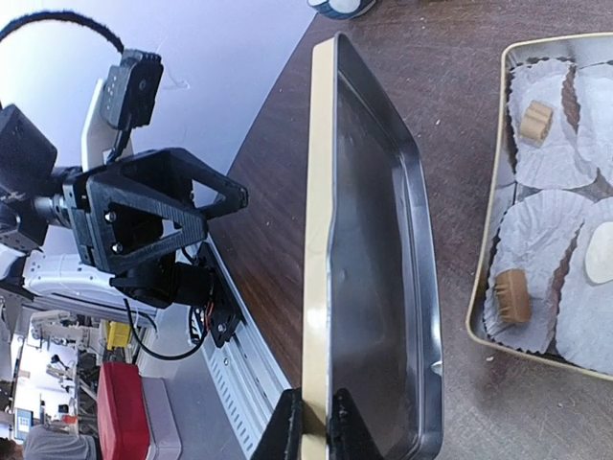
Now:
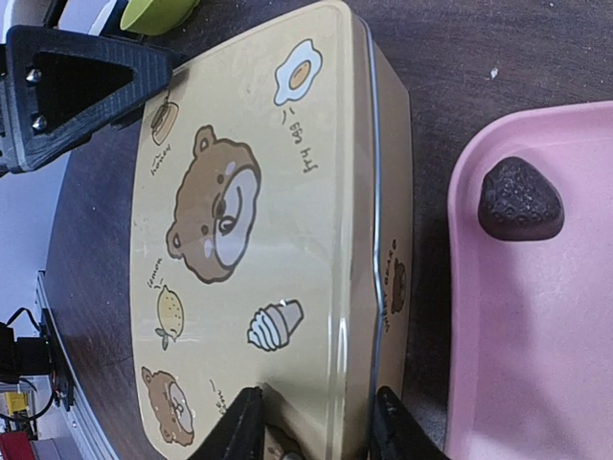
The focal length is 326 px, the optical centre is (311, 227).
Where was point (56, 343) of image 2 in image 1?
[220, 275]
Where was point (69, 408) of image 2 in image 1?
[222, 345]
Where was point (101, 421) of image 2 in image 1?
[281, 357]
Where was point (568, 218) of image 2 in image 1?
out of view
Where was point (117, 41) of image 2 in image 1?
moved
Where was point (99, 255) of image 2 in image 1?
hidden
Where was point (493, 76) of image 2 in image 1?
out of view
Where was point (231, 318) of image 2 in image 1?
out of view
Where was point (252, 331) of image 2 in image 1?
out of view
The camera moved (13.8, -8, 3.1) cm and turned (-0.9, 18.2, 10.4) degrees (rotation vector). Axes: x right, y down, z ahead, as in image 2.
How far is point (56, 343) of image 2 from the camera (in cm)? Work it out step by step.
In image 1: (220, 275)
Lens distortion: too large to triangulate
Depth by eye ≈ 37.7 cm
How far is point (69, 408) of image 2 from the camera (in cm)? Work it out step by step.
In image 1: (222, 345)
Lens distortion: too large to triangulate
Depth by eye ≈ 33.6 cm
